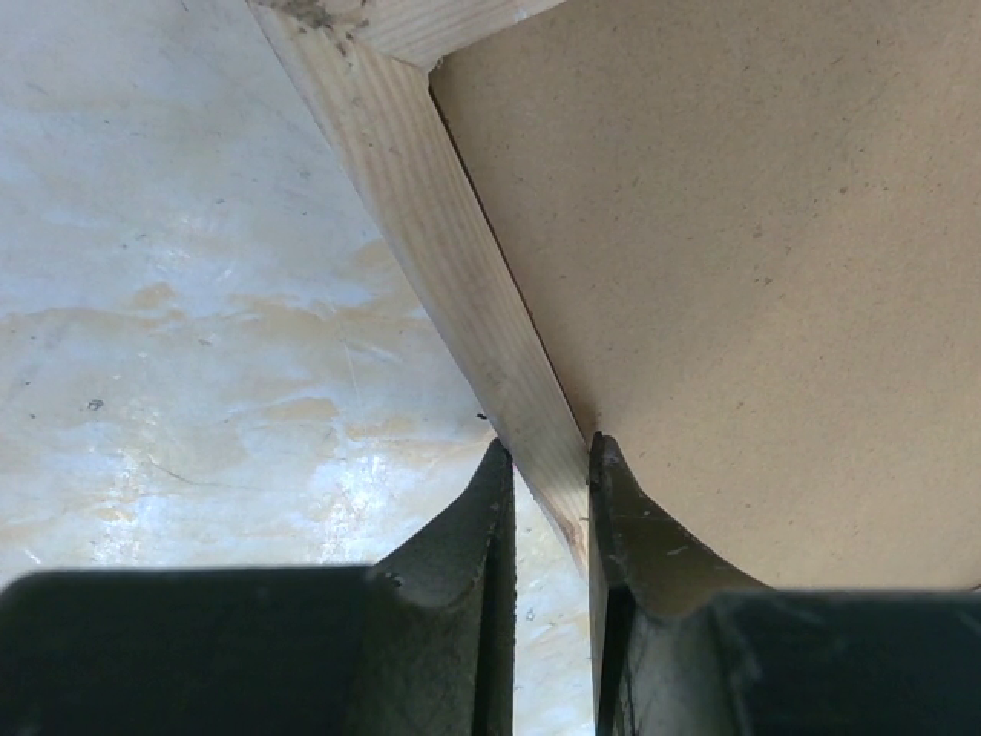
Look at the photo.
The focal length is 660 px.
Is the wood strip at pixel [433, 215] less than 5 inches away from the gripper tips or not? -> Yes
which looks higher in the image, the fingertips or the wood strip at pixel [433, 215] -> The wood strip at pixel [433, 215]
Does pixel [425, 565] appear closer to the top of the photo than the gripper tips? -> No
